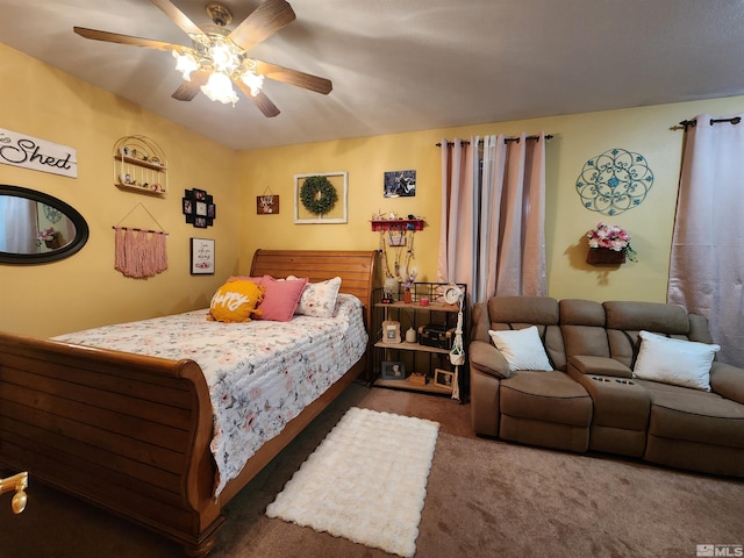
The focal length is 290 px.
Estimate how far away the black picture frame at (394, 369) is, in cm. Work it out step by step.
Opposite edges: (380, 370), (405, 370)
Real size ≈ 26.3 cm
Size in the image = 405 - 380 = 25 px
Distance = focal length × real size / size in the image = 290 × 26.3 / 25 = 305.1 cm
